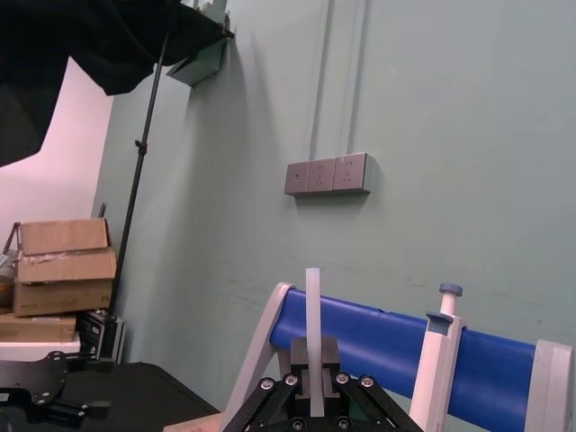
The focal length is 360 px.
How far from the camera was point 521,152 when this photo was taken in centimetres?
62.7

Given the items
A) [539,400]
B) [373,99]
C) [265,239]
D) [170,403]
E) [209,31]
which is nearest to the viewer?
[539,400]

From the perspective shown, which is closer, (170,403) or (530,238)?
(530,238)

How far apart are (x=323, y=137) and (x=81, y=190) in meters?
2.09

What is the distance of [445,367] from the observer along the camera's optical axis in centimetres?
26.8

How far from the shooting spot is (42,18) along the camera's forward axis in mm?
1031

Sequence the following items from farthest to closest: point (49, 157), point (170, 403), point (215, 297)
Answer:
point (49, 157), point (215, 297), point (170, 403)

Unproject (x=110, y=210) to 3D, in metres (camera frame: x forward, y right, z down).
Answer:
(2.203, -1.133, -0.072)

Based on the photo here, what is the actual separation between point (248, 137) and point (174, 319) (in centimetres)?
78.0

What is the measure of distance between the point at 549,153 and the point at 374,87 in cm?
42.9

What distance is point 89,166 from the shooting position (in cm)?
243.3

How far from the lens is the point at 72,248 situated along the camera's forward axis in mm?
1688

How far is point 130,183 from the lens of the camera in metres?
2.04

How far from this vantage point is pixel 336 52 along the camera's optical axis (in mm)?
1004

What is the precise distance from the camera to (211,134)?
4.735ft

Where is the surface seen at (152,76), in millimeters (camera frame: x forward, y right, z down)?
(2075, -820, -859)

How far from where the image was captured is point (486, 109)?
0.68 metres

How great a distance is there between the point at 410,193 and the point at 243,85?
33.23 inches

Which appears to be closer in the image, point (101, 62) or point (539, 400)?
point (539, 400)

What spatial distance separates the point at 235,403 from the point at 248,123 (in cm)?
102.9

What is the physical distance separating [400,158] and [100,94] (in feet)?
7.96

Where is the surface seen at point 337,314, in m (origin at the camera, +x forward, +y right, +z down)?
(0.377, 0.048, 0.099)

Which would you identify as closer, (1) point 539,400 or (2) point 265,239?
(1) point 539,400
